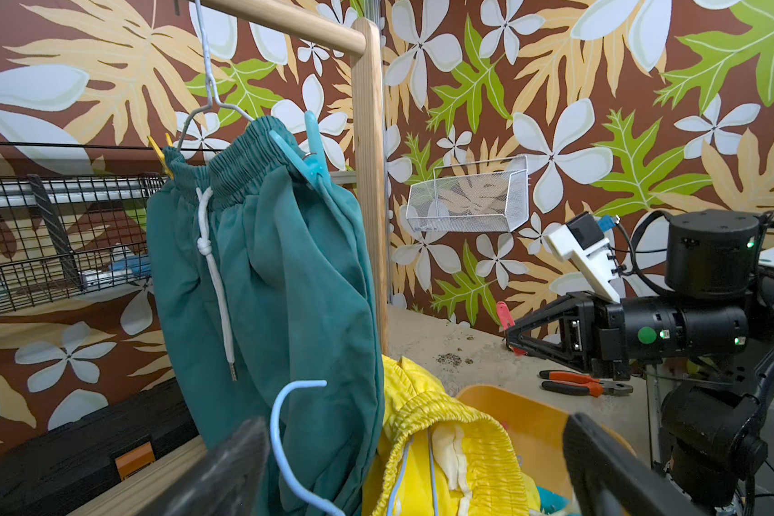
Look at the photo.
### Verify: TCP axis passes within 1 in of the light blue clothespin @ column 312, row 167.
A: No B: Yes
A

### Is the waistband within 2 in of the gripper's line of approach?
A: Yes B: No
B

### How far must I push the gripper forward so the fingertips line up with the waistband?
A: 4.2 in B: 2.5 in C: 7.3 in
C

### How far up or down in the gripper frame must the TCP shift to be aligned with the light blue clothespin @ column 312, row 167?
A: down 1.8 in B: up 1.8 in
B

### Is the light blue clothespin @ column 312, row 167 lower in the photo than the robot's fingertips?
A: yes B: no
B

